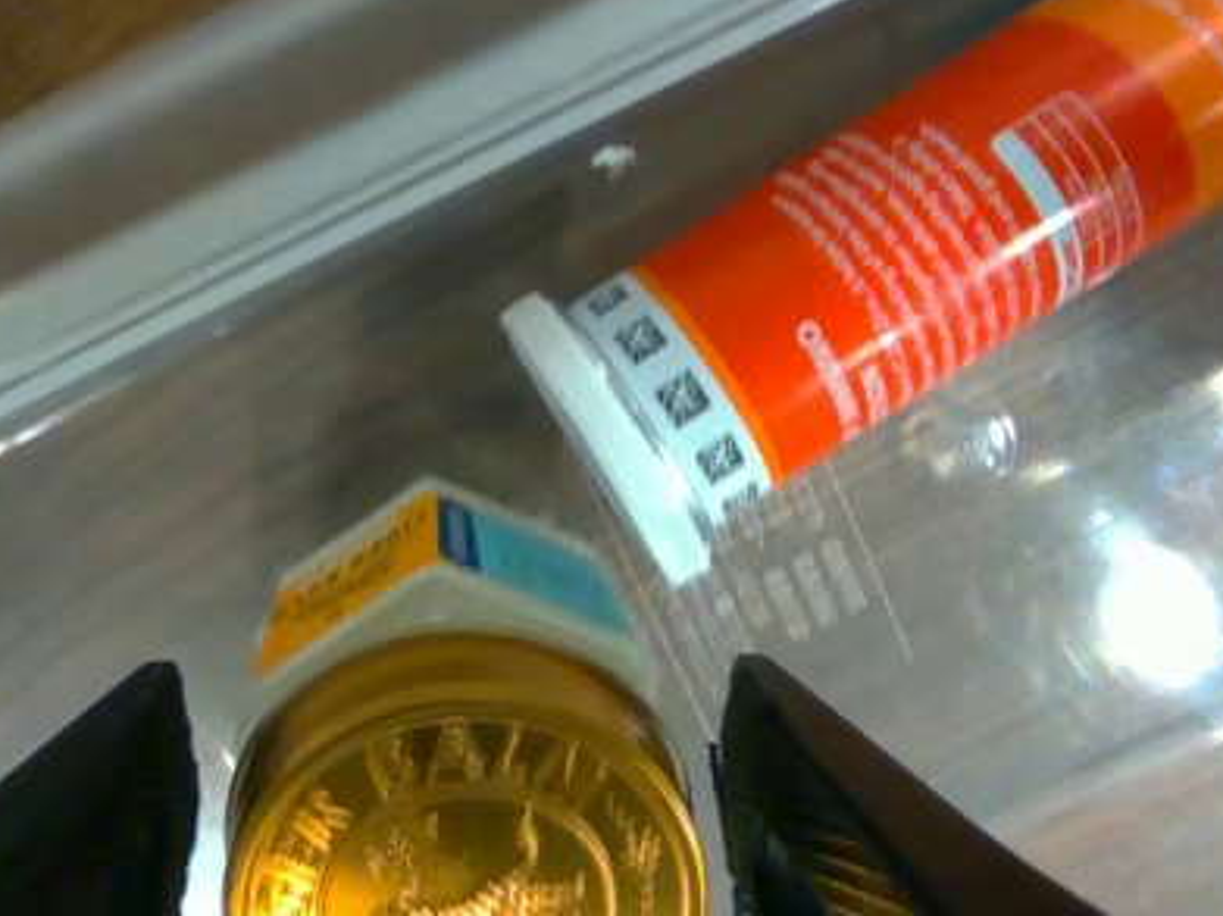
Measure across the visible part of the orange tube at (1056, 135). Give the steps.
Physical size ≈ 2.6 cm
Edges: (993, 36), (1133, 255)
Apparent size = √((1133 - 993)² + (255 - 36)²) = 260 px
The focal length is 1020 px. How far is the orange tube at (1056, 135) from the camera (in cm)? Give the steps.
Distance = focal length × physical size / apparent size = 1020 × 2.6 / 260 = 10.2 cm
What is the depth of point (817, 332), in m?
0.10
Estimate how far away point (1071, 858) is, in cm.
14.5
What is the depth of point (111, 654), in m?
0.14
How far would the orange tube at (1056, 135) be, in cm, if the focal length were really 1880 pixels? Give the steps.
Distance = focal length × physical size / apparent size = 1880 × 2.6 / 260 = 18.8 cm
